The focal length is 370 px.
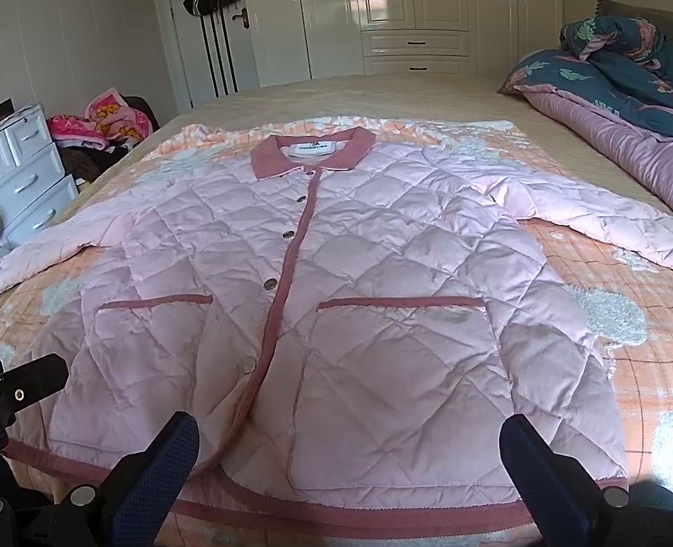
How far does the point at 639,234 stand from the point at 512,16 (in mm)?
2775

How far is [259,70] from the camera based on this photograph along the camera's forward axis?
2.511m

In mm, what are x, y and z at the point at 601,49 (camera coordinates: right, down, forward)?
(960, -877, 933)

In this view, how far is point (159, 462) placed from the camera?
0.077 metres

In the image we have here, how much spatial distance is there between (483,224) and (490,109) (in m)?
0.897

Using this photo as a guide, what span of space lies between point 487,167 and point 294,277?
327 mm

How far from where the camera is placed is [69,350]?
28.8cm

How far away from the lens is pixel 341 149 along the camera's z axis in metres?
0.585

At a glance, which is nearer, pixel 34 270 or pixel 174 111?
pixel 34 270

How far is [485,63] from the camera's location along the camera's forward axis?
2.378 metres

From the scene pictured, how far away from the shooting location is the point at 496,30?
7.190ft

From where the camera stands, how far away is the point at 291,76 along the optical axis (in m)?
2.548

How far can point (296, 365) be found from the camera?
0.805ft

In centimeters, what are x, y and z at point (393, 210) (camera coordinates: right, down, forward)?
(6.0, -6.8, 39.0)

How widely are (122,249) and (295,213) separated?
245 millimetres

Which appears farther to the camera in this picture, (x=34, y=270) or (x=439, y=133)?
(x=439, y=133)

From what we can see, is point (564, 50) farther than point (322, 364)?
Yes

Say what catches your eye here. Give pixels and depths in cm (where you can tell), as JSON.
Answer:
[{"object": "bed", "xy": [413, 92], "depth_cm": 125.8}, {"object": "pink quilted jacket", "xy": [352, 292]}]
